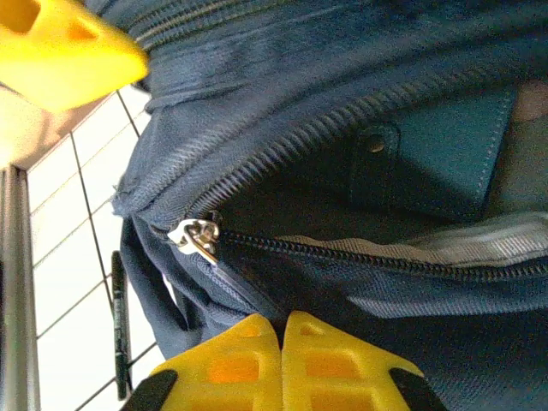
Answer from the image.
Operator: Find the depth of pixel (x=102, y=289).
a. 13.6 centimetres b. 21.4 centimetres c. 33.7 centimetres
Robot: c
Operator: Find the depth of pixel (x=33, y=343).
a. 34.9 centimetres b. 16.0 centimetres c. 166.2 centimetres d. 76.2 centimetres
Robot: a
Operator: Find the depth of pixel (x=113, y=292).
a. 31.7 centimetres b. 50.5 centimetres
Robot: a
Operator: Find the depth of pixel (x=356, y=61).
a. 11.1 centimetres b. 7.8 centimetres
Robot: b
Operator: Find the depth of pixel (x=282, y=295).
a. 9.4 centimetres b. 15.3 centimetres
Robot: a
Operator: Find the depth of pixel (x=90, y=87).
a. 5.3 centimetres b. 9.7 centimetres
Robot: b
